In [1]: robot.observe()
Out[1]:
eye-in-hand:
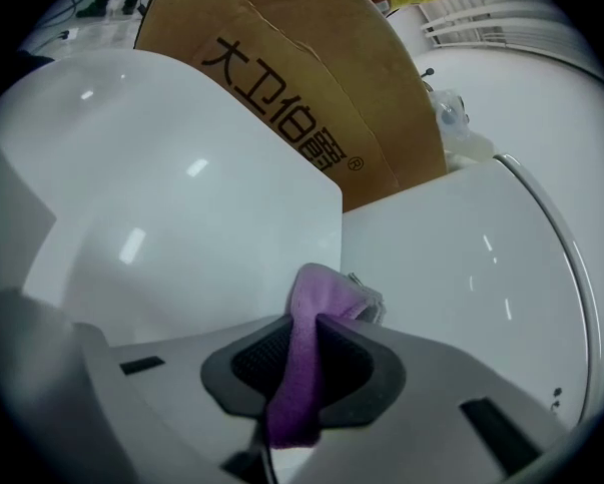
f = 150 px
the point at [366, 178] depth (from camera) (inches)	12.6
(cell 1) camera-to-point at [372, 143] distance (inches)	9.9
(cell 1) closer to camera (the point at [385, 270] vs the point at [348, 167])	point at [385, 270]
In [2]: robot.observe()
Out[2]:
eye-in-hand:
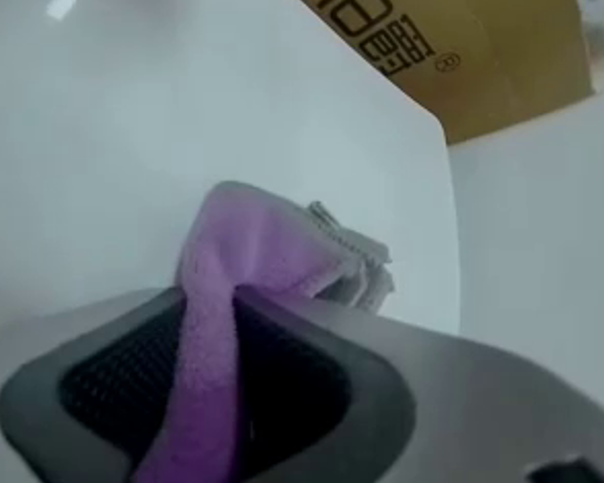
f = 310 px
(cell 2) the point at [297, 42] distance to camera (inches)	8.0
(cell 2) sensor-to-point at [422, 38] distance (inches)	13.3
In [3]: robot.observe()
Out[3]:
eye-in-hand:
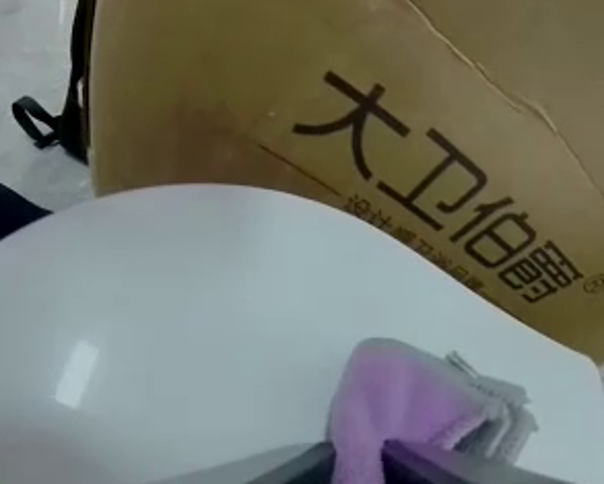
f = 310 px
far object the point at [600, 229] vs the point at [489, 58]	point at [600, 229]
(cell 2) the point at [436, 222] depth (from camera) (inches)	11.6
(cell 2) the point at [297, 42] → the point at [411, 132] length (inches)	5.9
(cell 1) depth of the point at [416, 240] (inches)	6.3
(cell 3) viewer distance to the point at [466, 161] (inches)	9.5
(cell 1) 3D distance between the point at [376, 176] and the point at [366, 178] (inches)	0.9
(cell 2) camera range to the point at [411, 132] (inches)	11.7
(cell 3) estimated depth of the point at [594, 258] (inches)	9.7
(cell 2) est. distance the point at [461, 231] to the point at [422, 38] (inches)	9.2
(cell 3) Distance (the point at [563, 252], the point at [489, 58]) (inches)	8.4
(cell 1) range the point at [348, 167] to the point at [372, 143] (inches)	2.9
